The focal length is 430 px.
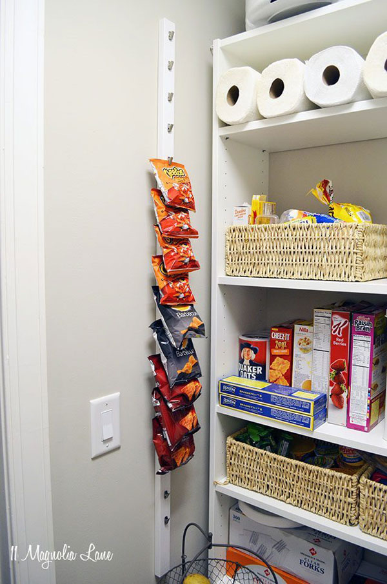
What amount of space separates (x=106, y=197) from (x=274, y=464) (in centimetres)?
78

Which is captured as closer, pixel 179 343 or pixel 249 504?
pixel 179 343

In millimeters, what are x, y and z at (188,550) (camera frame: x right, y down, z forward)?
(-14, 756, 1248)

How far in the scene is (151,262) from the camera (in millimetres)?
1047

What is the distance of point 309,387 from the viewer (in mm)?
1109

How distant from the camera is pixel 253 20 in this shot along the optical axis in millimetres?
1075

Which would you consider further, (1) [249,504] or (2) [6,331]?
(1) [249,504]

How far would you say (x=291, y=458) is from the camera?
1.16 m

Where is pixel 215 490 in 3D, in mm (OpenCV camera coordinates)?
(61, 558, 1198)

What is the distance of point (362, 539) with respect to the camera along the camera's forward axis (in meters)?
0.94

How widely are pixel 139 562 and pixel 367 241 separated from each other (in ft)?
3.16

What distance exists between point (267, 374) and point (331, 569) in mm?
496

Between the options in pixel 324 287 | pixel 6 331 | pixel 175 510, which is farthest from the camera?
pixel 175 510

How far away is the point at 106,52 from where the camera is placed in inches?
36.4

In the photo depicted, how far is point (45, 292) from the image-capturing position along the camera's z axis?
33.0 inches

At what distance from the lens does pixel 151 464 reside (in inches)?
43.3

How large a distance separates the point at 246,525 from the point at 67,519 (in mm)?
560

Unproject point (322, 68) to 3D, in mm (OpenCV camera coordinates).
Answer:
(281, -490, 934)

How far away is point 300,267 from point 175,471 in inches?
25.4

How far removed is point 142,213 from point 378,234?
567 mm

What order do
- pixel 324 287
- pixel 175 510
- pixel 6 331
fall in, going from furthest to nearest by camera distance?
pixel 175 510 → pixel 324 287 → pixel 6 331

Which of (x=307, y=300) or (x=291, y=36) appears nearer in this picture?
(x=291, y=36)

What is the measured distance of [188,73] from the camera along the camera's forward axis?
114cm
